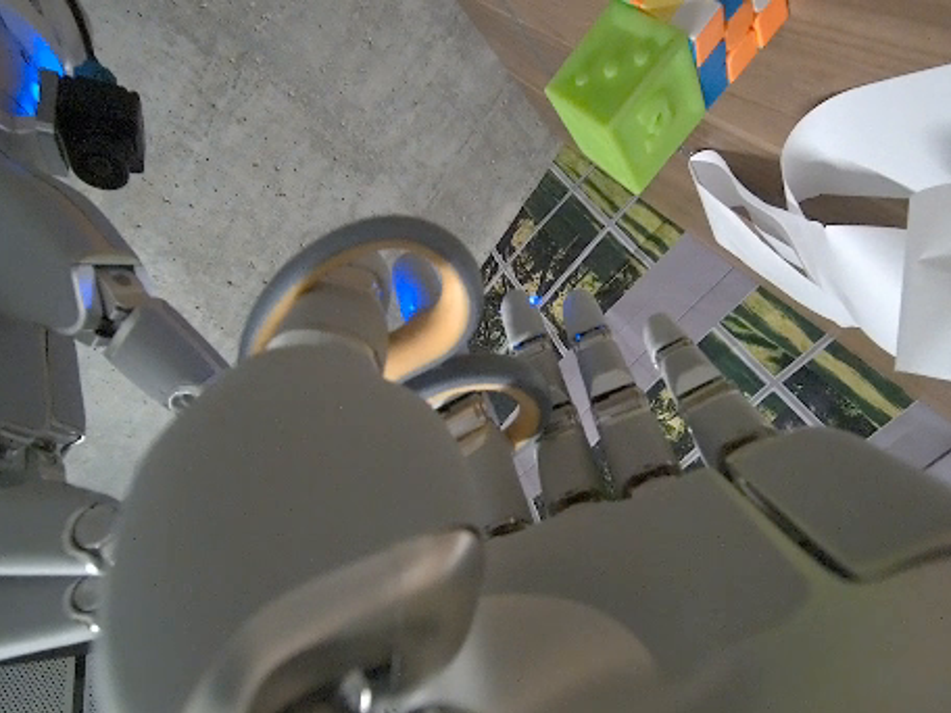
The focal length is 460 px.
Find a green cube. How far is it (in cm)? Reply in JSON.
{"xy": [624, 90], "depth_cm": 22.8}
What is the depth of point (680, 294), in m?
0.745
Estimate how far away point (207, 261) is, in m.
0.796
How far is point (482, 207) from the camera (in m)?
1.003
